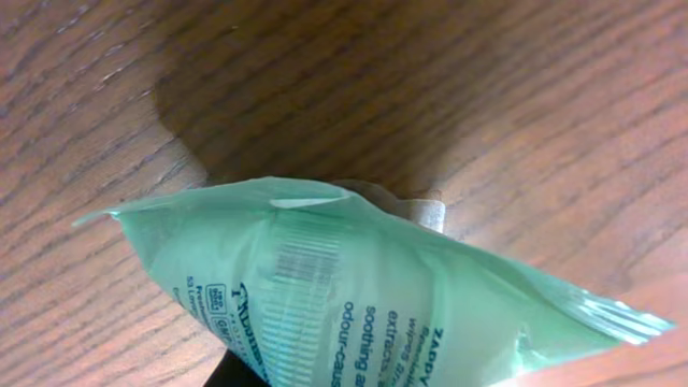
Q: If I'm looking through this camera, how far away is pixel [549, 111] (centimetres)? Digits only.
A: 8
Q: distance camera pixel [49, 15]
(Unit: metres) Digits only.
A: 0.06
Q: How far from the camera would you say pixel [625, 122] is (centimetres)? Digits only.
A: 8
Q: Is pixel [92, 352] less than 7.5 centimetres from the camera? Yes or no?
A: no
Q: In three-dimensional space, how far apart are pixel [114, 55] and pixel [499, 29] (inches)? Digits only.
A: 3
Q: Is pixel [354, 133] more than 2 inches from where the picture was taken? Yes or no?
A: yes
